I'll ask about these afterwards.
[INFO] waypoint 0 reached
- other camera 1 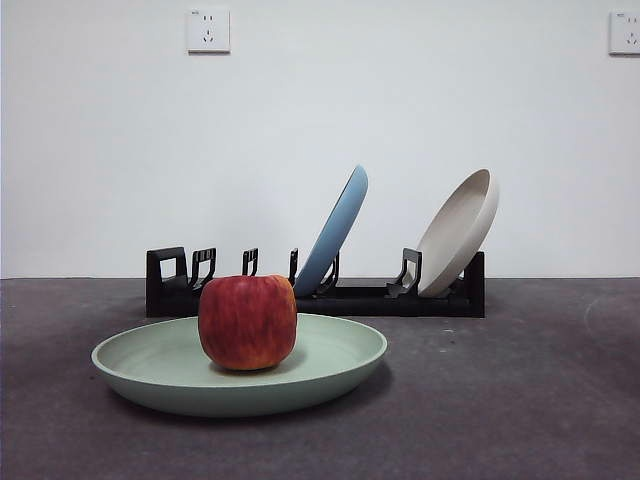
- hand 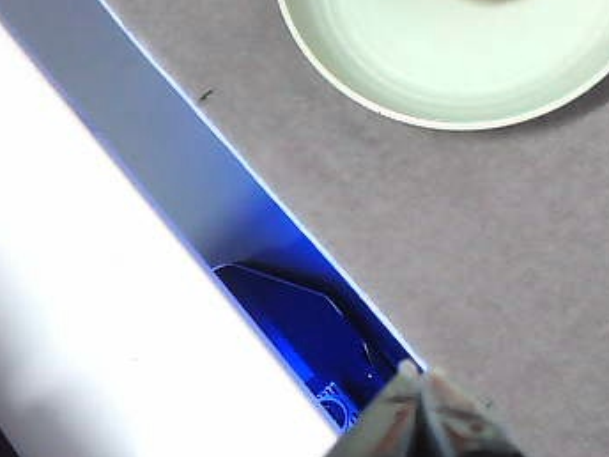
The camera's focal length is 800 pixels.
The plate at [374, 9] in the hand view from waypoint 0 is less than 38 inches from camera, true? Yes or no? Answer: yes
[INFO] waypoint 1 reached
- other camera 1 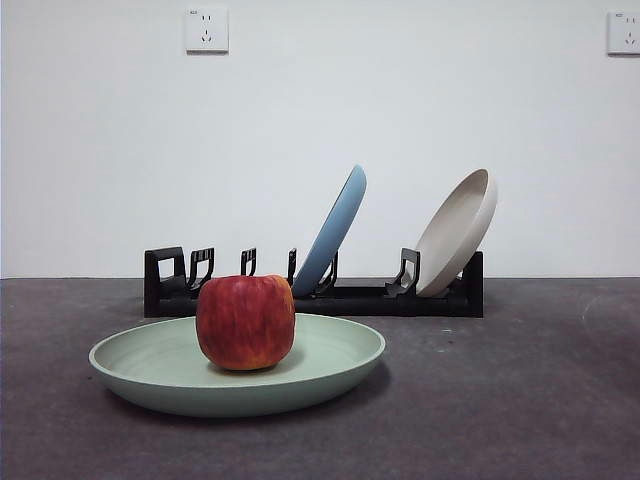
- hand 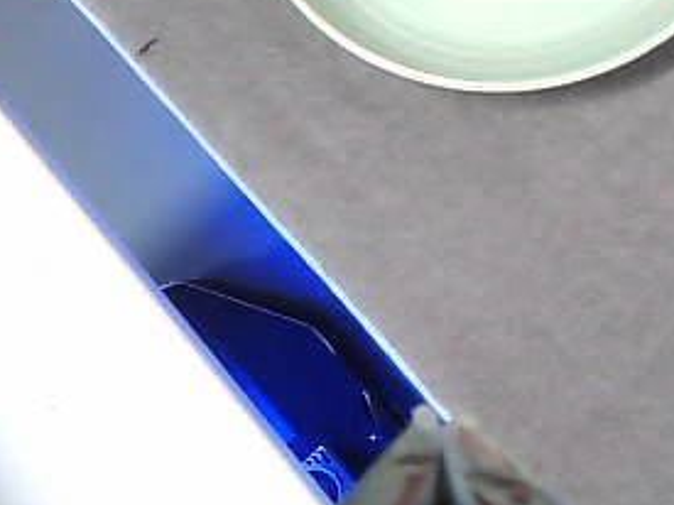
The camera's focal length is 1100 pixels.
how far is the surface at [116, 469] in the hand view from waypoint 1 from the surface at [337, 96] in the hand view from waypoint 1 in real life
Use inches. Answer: 6.2
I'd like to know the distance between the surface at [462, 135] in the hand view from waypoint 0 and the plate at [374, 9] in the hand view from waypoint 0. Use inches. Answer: 3.3
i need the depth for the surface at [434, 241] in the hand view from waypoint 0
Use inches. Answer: 15.5
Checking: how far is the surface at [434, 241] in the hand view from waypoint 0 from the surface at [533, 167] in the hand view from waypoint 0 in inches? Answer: 2.5
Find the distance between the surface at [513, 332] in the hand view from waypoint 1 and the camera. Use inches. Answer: 15.4
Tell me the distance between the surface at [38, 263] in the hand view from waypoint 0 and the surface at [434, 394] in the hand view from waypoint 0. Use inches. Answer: 13.9
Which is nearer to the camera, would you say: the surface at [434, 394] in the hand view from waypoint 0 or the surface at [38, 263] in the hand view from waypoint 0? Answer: surface at [434, 394] in the hand view from waypoint 0
